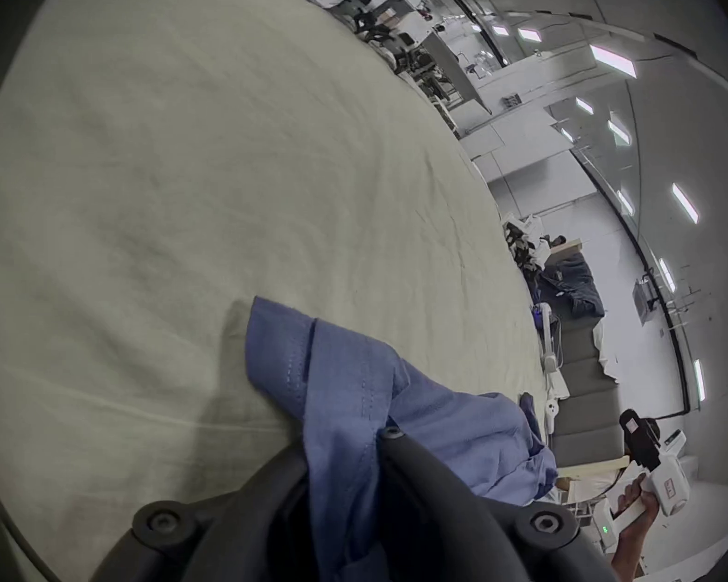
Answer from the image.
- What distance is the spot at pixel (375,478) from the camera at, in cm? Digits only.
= 6.9
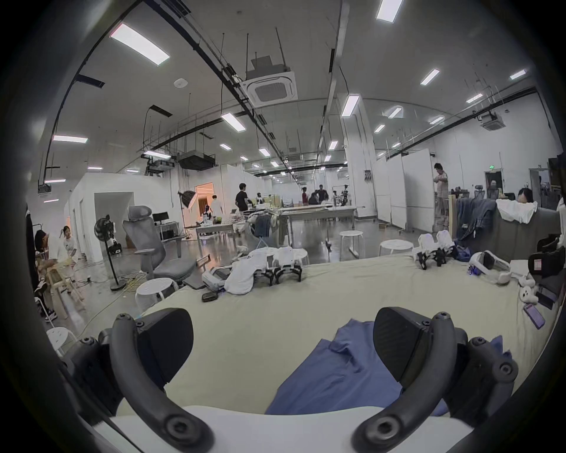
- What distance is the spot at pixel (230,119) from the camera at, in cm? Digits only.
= 373.2
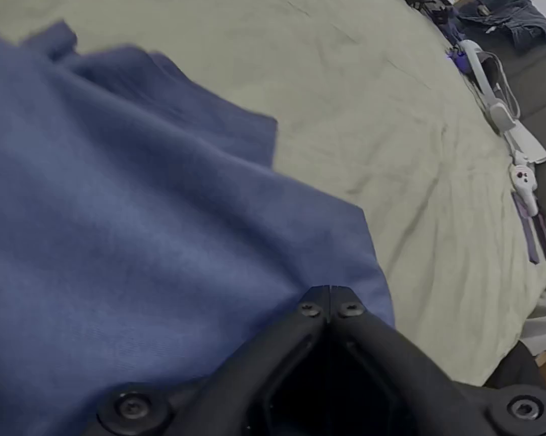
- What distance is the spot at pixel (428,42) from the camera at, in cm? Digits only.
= 50.8
